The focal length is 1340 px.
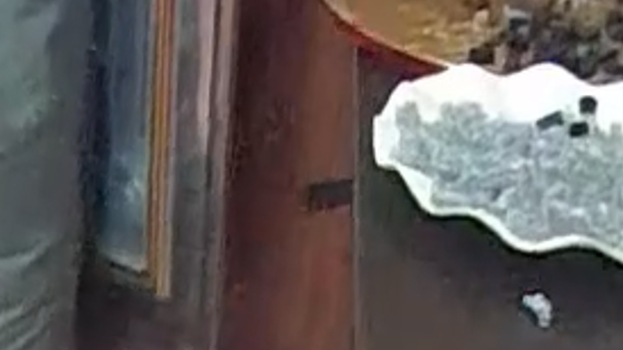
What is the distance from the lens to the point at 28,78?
4.351 feet

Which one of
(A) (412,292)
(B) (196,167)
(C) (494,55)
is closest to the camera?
(A) (412,292)

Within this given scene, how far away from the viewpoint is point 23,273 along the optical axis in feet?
4.909

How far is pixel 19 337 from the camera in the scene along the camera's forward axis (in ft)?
4.955

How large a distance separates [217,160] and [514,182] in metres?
0.926

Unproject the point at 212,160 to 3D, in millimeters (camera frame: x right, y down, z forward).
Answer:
(-114, -17, 1542)

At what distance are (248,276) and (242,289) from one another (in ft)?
0.077

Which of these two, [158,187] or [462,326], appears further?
[158,187]

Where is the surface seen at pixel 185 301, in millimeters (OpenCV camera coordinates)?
(-153, 153, 1629)

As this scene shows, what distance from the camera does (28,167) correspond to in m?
1.399

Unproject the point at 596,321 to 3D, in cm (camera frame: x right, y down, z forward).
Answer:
(13.3, 6.8, 64.6)

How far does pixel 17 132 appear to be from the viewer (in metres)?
1.360

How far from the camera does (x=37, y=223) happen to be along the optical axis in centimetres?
147.7

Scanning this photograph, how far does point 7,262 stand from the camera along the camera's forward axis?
1.464 metres

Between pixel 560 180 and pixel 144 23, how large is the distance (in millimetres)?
895

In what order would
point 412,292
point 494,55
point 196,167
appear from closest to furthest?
point 412,292, point 494,55, point 196,167

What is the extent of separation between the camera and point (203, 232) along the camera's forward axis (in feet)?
5.272

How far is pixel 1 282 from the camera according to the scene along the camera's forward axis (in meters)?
1.465

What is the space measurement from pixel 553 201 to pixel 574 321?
6.4 cm

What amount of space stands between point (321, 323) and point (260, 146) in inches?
9.07

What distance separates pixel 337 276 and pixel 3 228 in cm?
36.8

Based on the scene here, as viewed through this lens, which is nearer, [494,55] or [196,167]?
[494,55]

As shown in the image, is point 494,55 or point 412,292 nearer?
point 412,292
